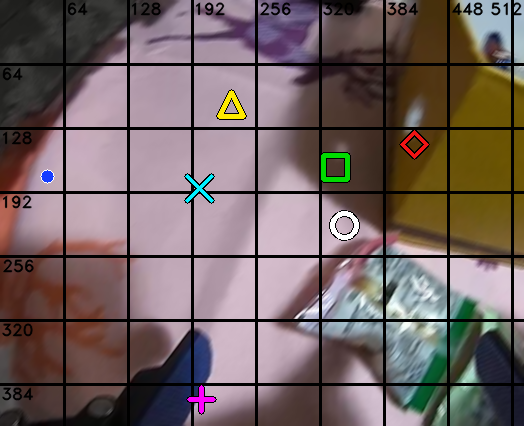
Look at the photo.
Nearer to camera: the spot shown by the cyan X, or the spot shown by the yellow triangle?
the spot shown by the cyan X

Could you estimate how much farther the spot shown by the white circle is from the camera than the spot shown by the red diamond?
about 3.4 cm

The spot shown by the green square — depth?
about 22.2 cm

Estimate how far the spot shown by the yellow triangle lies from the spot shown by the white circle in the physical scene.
about 11.9 cm

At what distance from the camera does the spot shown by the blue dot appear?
about 19.8 cm

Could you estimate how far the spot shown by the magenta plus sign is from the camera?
about 15.2 cm

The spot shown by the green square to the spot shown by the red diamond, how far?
about 6.2 cm

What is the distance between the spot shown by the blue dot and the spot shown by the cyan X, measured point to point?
about 9.9 cm

